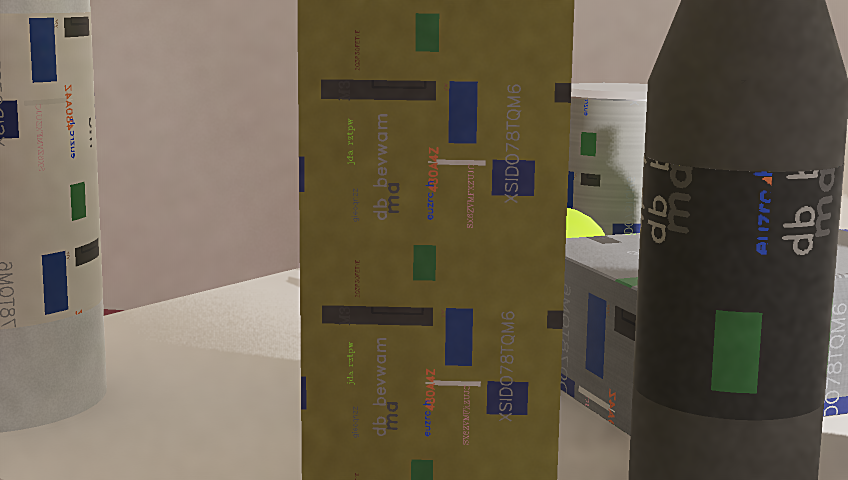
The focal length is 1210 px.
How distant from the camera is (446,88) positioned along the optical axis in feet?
0.975

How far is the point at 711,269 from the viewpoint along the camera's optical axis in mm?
355

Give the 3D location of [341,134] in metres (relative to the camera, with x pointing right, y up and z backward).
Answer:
(-0.021, 0.026, -0.301)

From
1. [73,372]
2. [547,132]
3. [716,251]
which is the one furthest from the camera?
[73,372]

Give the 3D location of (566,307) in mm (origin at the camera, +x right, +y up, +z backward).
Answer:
(59, -28, -499)

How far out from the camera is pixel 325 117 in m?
0.300

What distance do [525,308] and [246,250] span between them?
148.75 inches

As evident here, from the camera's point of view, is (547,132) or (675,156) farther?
(675,156)

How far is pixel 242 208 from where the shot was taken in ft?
13.150

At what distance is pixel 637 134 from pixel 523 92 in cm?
39.9

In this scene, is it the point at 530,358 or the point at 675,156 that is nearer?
the point at 530,358

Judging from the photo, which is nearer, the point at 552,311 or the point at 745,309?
the point at 552,311

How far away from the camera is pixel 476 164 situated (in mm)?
301

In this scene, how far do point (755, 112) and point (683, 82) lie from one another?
0.023 metres

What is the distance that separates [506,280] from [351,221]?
42 millimetres

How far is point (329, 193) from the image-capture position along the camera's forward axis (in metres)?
0.304

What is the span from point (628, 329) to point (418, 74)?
7.47 inches

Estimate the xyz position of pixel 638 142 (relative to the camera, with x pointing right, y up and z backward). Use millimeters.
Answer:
(122, 55, -685)

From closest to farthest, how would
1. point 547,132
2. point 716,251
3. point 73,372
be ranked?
point 547,132, point 716,251, point 73,372

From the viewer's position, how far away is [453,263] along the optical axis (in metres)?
0.306

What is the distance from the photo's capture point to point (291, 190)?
13.005 feet

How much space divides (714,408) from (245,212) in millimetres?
3712

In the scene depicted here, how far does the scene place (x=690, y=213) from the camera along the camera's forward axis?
0.356 meters
